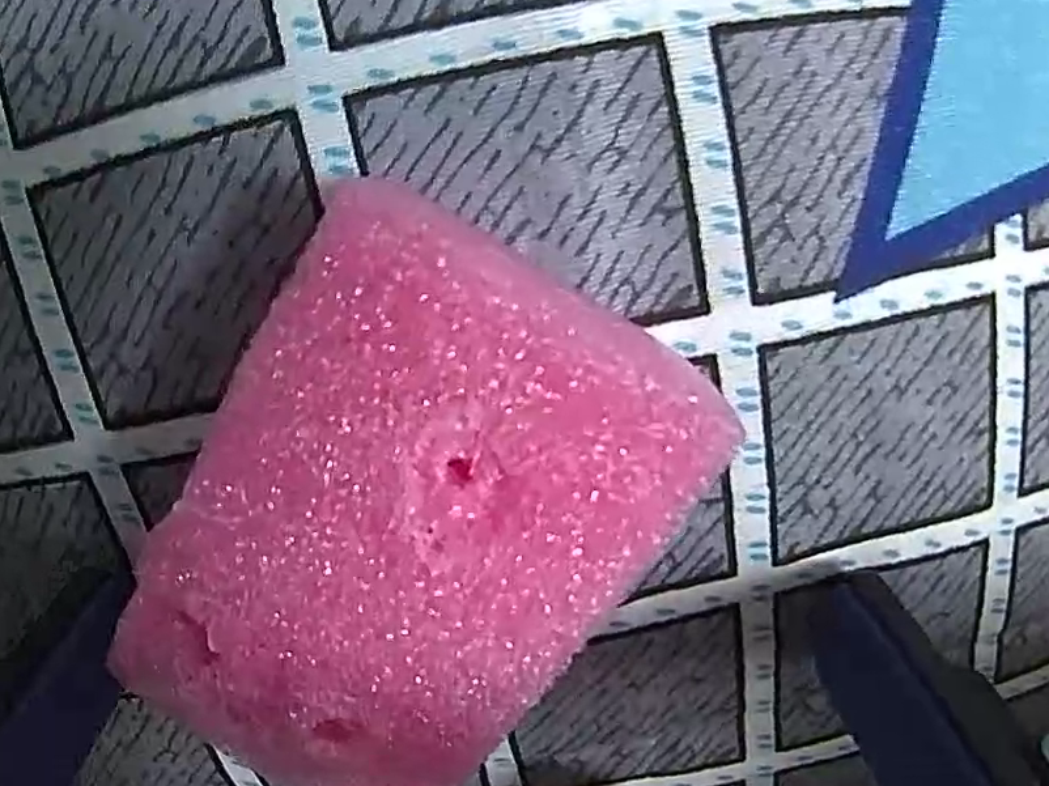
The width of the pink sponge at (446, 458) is 0.051 meters.
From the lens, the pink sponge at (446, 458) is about 0.086 meters away.
